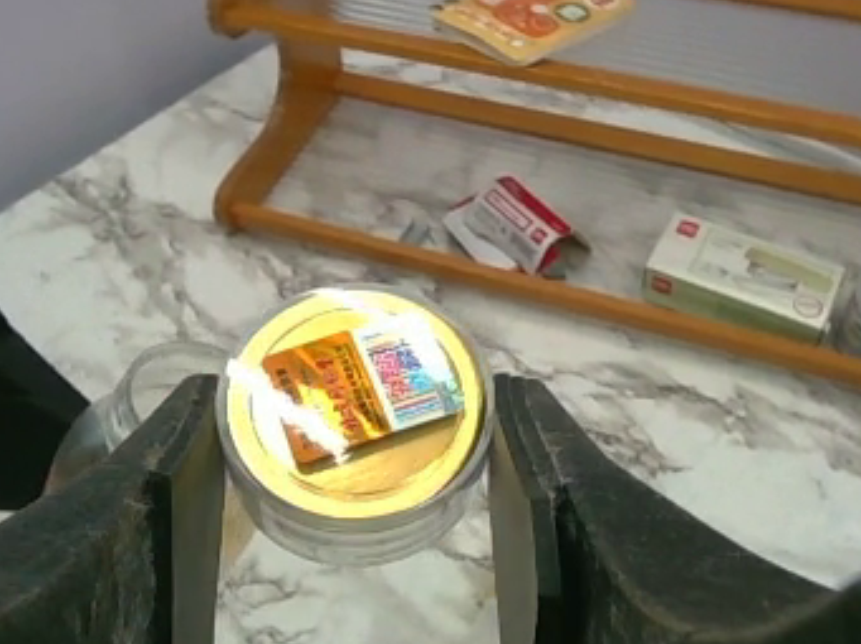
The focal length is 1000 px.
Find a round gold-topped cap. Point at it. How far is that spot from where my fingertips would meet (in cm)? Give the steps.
Where the fingertips would meet: pixel (363, 394), depth ≈ 14.9 cm
Round gold-topped cap: pixel (344, 481), depth ≈ 13.2 cm
Forward = object depth - fingertip depth = 13.2 - 14.9 = -1.7 cm
Right of the fingertips ≈ -0.2 cm
Down from the fingertips ≈ 0.9 cm
Distance = √(forward² + right² + down²) = √((-1.7)² + (-0.2)² + 0.9²) = 1.9 cm
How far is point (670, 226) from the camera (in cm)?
64.0
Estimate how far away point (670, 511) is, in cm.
9.3
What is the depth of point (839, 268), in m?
0.607
